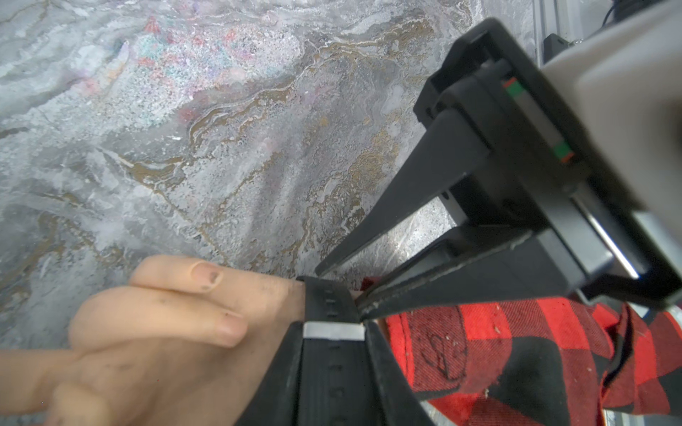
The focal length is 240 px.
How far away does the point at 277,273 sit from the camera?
6.08 inches

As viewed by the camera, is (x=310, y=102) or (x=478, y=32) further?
(x=310, y=102)

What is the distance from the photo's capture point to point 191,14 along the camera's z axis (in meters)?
0.18

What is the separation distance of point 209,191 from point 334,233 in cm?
8.7

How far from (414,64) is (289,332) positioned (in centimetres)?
25.1

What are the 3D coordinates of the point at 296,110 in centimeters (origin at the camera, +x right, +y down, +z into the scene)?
(-3.1, -6.8, 18.9)

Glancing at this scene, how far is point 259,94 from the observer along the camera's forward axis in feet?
0.60

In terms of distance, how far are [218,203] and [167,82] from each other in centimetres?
8.9

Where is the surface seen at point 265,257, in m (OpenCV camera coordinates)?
(-0.045, 0.033, 0.155)

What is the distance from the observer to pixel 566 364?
14.5 centimetres

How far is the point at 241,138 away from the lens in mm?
170

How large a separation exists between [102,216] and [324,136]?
0.483 feet

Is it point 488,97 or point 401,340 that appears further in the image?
point 401,340

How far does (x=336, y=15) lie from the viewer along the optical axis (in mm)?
227

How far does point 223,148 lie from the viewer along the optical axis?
0.541ft

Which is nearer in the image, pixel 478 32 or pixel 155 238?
pixel 478 32

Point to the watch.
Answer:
(329, 299)

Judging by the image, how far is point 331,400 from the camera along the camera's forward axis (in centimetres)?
6.4
